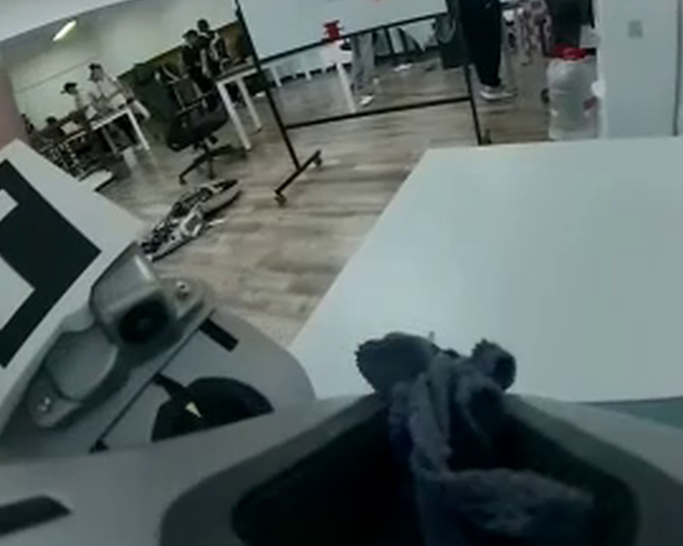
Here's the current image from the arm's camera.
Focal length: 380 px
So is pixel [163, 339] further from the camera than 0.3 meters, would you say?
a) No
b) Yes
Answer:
a)
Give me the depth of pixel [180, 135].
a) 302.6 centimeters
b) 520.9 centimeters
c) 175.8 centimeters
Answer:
a)
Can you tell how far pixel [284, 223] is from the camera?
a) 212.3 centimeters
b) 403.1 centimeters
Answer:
a)
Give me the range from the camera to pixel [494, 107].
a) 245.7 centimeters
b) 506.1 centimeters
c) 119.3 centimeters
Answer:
a)
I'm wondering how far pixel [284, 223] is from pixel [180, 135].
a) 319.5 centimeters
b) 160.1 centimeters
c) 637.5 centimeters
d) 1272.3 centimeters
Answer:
b)
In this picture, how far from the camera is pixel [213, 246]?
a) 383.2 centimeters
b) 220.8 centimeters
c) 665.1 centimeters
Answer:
b)
